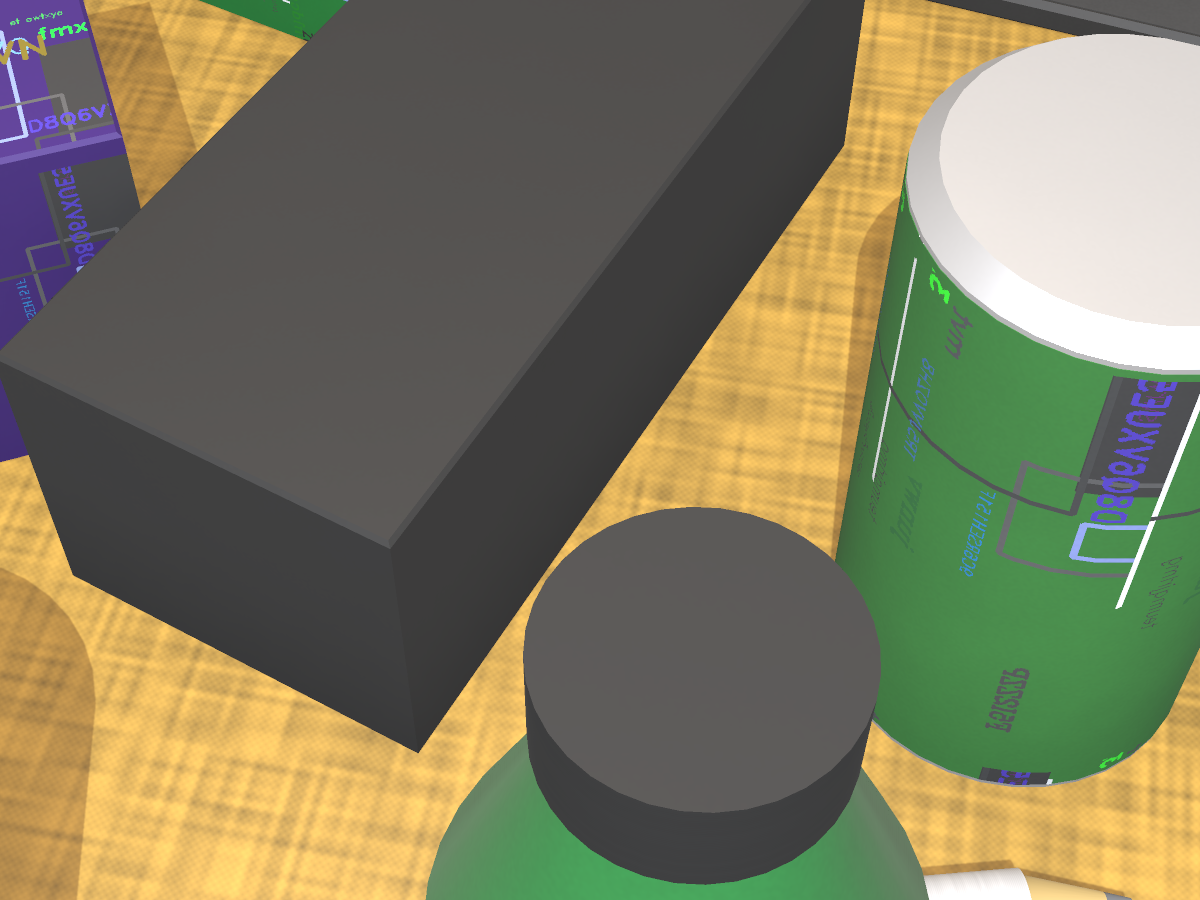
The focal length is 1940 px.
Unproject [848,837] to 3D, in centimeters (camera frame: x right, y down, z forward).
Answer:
(2.3, 3.6, 17.8)

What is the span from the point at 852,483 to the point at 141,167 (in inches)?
7.85

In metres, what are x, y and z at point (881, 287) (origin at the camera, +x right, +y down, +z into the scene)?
(0.061, -0.035, 0.421)

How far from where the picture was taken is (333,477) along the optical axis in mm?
306

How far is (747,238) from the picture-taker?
40.7 cm

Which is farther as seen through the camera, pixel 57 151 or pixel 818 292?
pixel 818 292

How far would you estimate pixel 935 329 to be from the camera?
0.272m

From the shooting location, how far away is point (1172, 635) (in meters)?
0.311

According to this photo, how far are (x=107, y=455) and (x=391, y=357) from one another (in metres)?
0.051

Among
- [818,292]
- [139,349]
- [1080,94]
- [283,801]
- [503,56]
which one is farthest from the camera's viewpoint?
[818,292]

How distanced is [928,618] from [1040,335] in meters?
0.073

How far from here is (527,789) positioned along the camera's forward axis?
0.180 metres

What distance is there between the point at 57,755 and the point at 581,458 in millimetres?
110

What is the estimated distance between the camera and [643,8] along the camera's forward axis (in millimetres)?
377

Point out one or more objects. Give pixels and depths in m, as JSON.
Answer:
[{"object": "can", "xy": [1038, 416], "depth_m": 0.267}]

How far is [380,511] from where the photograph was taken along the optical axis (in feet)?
0.991

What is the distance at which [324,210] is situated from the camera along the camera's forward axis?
343 millimetres
